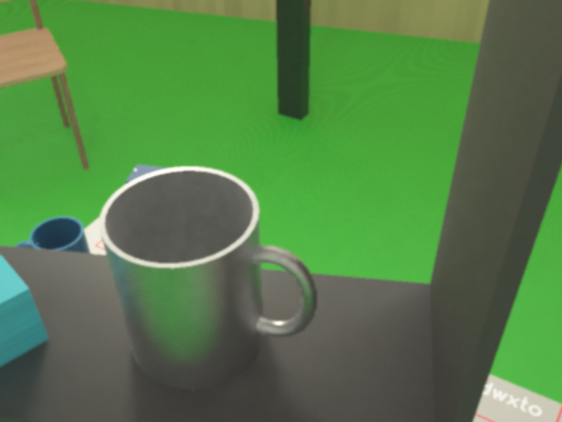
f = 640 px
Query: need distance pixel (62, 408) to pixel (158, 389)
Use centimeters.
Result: Estimated: 6.0 centimeters.
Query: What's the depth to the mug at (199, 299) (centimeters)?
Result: The camera is 34.5 centimeters from the mug at (199, 299).
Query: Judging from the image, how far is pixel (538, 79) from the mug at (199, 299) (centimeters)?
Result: I'd say 19.9 centimeters.
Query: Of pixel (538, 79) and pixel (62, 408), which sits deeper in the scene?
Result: That would be pixel (62, 408).
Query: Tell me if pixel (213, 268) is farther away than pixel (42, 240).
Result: no
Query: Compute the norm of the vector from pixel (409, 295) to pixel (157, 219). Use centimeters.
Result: About 18.3 centimeters, straight-line.
